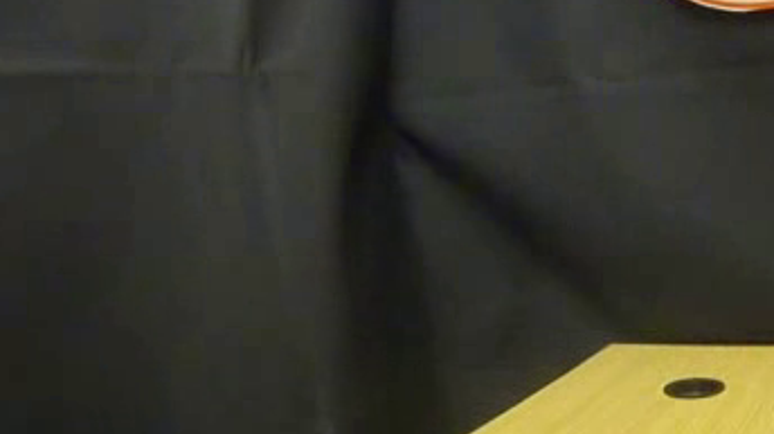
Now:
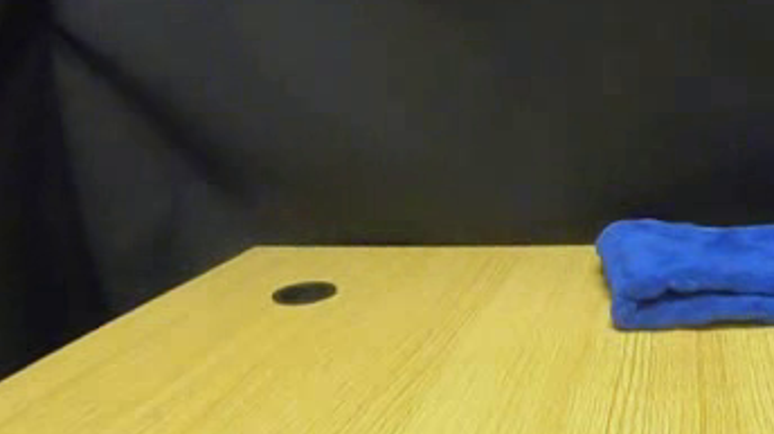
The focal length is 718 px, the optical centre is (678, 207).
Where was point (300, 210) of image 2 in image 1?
[660, 313]
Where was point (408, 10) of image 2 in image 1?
out of view
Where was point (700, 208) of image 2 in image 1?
out of view
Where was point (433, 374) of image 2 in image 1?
out of view
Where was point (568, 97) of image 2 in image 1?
out of view
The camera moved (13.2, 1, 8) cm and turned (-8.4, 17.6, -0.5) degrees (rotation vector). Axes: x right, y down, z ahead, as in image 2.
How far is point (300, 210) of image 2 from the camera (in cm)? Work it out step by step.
In image 1: (660, 313)
Lens distortion: too large to triangulate
Estimated depth ≈ 65.4 cm
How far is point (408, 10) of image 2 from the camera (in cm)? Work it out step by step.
In image 1: out of view, so can't triangulate
Estimated depth ≈ 58.9 cm
